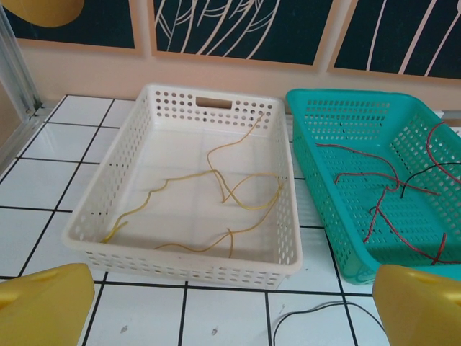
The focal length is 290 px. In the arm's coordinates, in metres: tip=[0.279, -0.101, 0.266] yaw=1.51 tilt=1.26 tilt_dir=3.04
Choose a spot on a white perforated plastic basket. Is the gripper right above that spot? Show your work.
White perforated plastic basket: at (94, 209)
Where the gripper would land: below the image
Gap right in the image: about -0.145 m
Gap up in the image: about 0.179 m
Image right, in the arm's axes = (cos(yaw), sin(yaw)) = (cos(1.51), sin(1.51)) = (0.061, 0.998)
Image up, in the arm's axes = (-sin(yaw), cos(yaw)) = (-0.998, 0.061)
Move = gap right * image right + gap up * image up = -0.145 * (0.061, 0.998) + 0.179 * (-0.998, 0.061) = (-0.187, -0.134) m
New position = tip + move = (0.279, -0.101) + (-0.187, -0.134) = (0.092, -0.235) m
Length of the move = sqrt((-0.187)^2 + (-0.134)^2) = 0.230 m
Lined up (within 0.02 m)? 0.230 >= 0.02, so no
